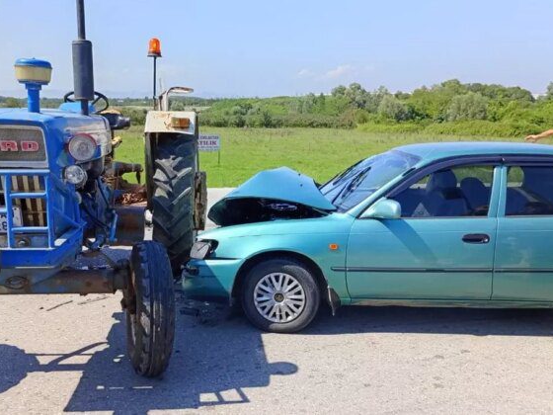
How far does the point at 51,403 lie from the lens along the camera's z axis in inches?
132

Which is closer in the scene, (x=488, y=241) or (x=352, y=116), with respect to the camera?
(x=488, y=241)

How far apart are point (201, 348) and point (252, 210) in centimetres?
145

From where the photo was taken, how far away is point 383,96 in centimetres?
6561

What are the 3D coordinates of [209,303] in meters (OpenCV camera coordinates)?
(-0.63, 0.91, 5.14)

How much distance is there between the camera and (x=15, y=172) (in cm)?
317

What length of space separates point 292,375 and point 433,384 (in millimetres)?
943

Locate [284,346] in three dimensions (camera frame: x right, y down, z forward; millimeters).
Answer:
(64, 1079, 4254)

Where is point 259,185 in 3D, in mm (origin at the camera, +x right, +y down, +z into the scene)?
(-164, -209, 5127)

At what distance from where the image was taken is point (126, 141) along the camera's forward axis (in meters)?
25.1

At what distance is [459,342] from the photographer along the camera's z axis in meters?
4.43

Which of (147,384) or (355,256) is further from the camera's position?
(355,256)

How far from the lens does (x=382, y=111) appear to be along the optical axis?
5636 centimetres

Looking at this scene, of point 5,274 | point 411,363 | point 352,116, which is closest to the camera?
point 5,274

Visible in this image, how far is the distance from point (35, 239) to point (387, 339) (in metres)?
2.78

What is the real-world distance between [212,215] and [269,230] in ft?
2.85

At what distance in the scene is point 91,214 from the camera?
4275 millimetres

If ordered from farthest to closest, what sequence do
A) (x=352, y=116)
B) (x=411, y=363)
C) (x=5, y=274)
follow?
1. (x=352, y=116)
2. (x=411, y=363)
3. (x=5, y=274)

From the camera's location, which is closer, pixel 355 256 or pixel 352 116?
pixel 355 256

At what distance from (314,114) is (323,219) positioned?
2176 inches

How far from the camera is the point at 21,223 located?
11.4 ft

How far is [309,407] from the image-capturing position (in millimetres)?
3396

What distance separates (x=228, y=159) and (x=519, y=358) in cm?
1617
